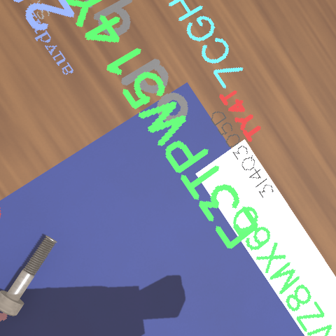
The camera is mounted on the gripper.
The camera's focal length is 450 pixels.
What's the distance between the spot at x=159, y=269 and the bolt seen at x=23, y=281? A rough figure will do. 6 cm
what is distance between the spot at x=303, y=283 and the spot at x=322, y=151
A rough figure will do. 7 cm
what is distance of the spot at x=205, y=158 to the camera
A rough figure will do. 23 cm
